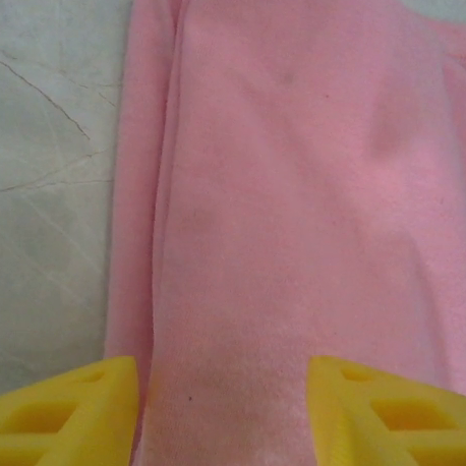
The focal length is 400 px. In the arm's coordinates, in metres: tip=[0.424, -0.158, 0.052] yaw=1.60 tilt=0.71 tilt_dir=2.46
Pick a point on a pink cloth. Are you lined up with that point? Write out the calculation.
Pink cloth: pixel (307, 205)
Going straight down, the gripper lands at: (186, 357)
Gap right in the image ≈ 0.043 m
Gap up in the image ≈ 0.044 m
Image right, in the arm's axes = (cos(yaw), sin(yaw)) = (cos(1.60), sin(1.60)) = (-0.029, 1.000)
Image up, in the arm's axes = (-sin(yaw), cos(yaw)) = (-1.000, -0.029)
Move = gap right × image right + gap up × image up = 0.043 × (-0.029, 1.000) + 0.044 × (-1.000, -0.029) = (-0.045, 0.042) m
New position = tip + move = (0.424, -0.158) + (-0.045, 0.042) = (0.379, -0.116) m
Distance to move = √((-0.045)² + 0.042²) = 0.062 m
Lined up (within 0.02 m)? 0.062 ≥ 0.02, so no
